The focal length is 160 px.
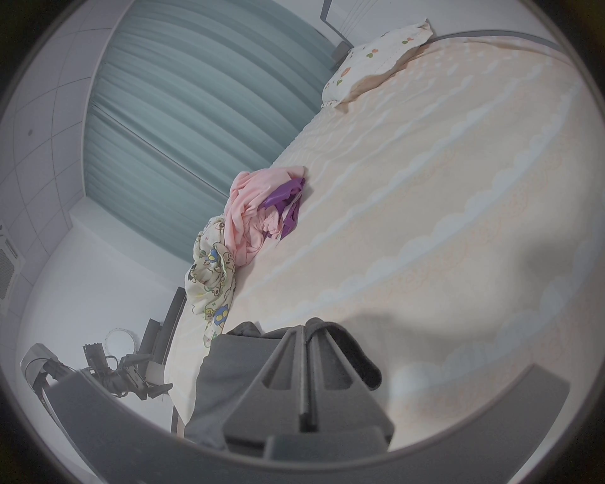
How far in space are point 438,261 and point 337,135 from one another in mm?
359

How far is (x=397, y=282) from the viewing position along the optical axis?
0.329ft

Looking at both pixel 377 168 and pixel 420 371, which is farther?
pixel 377 168

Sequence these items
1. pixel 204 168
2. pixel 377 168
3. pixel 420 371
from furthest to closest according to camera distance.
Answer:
pixel 204 168
pixel 377 168
pixel 420 371

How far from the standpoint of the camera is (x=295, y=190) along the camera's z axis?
277mm

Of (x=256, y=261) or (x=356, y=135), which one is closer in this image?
(x=356, y=135)

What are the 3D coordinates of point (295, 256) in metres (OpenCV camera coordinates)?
(-0.009, 0.019, 0.219)

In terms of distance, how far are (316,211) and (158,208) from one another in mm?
2425

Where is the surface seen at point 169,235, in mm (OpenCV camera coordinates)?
(-1979, -111, 2025)

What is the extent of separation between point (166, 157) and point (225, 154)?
0.696 m

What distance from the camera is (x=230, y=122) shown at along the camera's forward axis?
1136mm

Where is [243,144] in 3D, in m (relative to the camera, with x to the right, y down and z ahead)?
(-0.526, -0.877, 1.275)

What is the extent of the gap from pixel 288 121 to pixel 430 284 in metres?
1.503

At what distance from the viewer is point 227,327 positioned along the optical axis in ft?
0.937

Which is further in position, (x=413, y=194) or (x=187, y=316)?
(x=187, y=316)

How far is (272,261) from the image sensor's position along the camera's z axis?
0.266 metres

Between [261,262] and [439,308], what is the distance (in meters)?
0.279

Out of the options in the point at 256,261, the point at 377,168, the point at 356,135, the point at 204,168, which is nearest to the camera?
the point at 377,168

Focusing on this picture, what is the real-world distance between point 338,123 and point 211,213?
183.6cm

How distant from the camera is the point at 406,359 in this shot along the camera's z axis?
70 mm

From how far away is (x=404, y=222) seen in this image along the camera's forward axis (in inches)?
4.59

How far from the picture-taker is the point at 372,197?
159 millimetres

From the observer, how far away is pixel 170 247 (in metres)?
2.205
